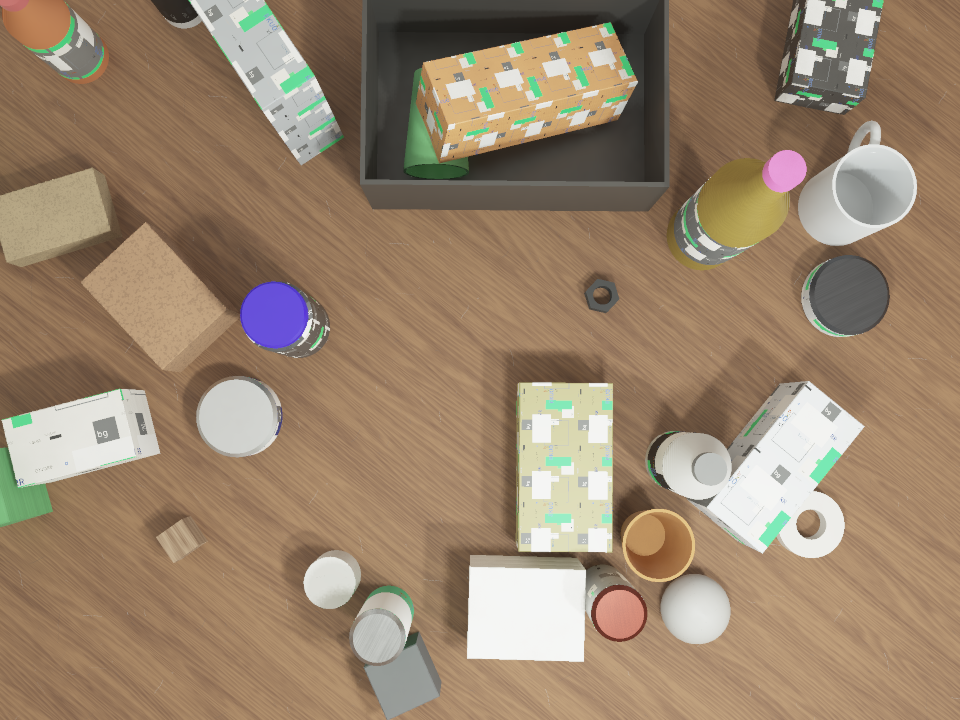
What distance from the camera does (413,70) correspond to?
109.7 centimetres

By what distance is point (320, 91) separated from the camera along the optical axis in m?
0.935

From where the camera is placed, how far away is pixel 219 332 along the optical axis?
3.509 ft

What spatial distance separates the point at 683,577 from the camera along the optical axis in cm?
103.4

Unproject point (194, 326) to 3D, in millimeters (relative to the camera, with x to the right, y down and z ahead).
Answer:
(-289, -34, 1017)

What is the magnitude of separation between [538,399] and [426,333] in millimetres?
154

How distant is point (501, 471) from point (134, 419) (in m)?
0.384

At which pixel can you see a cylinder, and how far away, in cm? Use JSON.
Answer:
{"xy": [332, 579], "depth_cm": 102.1}

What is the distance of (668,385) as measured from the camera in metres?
1.083

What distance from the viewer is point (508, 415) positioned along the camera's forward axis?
3.546 feet

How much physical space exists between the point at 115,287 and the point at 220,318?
0.109m

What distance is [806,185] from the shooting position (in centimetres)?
108.6

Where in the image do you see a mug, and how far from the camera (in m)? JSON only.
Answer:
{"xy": [860, 191], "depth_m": 1.091}

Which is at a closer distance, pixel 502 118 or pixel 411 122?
pixel 502 118

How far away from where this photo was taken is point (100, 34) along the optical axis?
1.100m

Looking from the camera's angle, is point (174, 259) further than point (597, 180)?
No

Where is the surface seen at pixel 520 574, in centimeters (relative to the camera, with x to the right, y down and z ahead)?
(4.0, 21.1, 98.9)

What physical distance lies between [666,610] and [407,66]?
2.099ft

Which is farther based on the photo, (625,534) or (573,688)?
(573,688)
